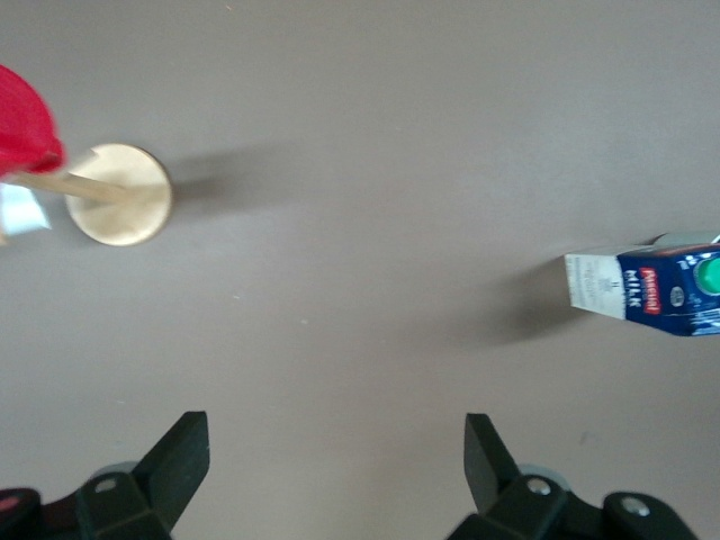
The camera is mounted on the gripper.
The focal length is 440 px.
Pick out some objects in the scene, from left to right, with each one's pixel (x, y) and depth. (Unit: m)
1. red cup: [29, 143], 0.273 m
2. wooden mug holder: [119, 195], 0.526 m
3. blue milk carton: [675, 289], 0.389 m

